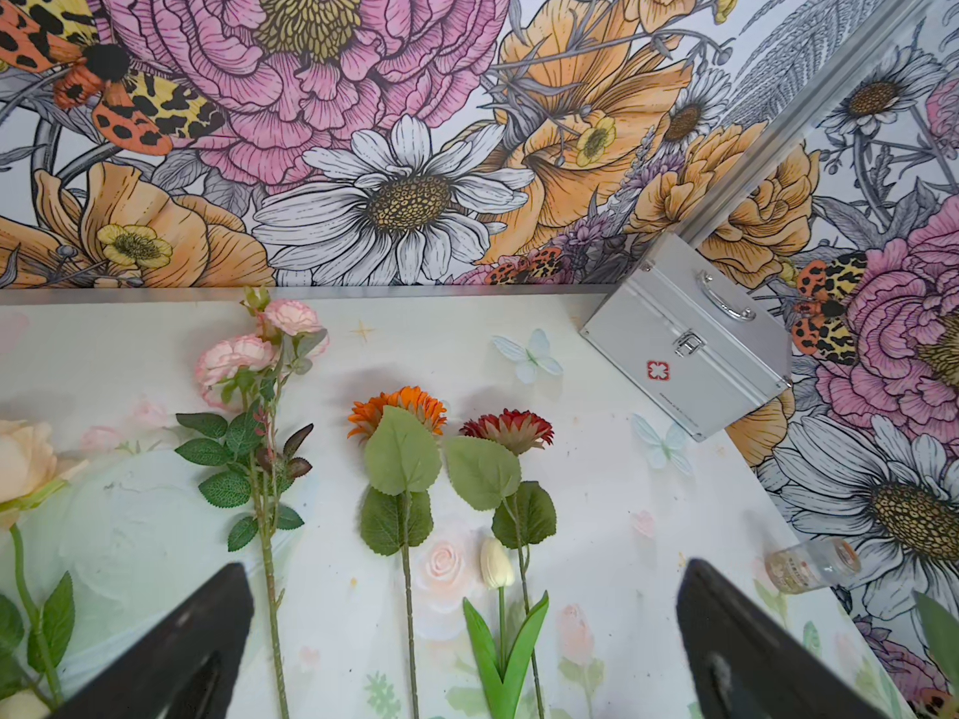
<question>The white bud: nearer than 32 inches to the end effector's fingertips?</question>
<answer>yes</answer>
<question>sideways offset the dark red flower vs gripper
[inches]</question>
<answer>right 1.6 inches</answer>
